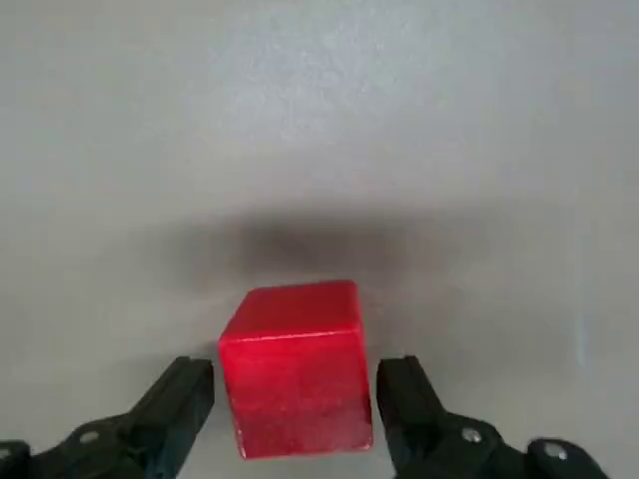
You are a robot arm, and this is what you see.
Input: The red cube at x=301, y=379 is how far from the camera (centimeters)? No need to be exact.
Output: 12
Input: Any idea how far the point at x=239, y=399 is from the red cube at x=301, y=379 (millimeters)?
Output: 21
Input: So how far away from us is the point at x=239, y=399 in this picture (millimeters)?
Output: 121
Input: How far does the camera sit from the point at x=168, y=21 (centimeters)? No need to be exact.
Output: 15
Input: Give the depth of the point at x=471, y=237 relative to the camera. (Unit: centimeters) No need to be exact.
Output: 16
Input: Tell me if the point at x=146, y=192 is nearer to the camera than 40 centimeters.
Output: yes
